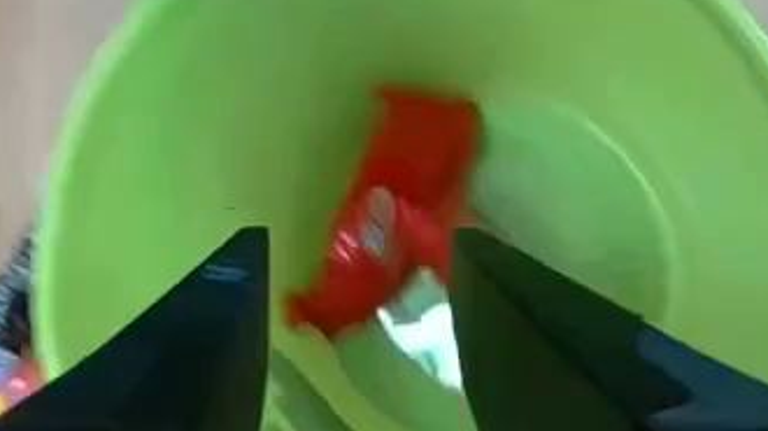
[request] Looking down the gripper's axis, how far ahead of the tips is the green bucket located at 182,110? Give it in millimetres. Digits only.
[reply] 78
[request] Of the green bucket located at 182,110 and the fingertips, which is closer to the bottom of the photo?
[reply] the fingertips
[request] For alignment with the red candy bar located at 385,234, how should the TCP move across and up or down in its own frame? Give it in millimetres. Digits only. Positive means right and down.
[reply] 13, 51
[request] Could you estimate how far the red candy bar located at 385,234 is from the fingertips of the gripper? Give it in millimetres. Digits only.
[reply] 120
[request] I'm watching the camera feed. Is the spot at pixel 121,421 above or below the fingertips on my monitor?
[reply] below
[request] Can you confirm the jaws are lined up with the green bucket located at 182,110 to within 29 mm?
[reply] no
